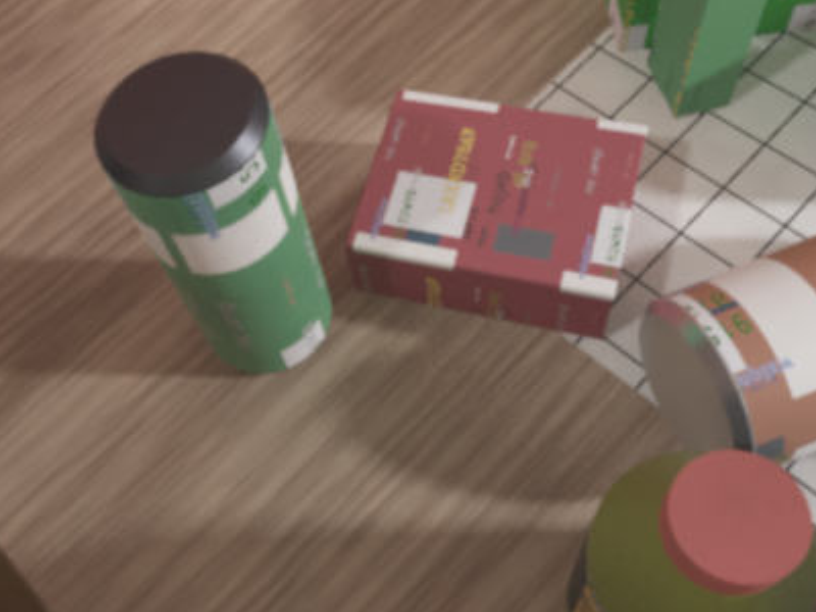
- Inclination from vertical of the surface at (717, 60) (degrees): 0 degrees
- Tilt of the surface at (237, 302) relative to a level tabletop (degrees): 90 degrees
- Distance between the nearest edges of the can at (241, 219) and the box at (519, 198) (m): 0.01 m
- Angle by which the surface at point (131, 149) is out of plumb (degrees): 90 degrees
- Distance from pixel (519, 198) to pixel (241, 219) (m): 0.12 m
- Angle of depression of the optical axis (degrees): 62 degrees
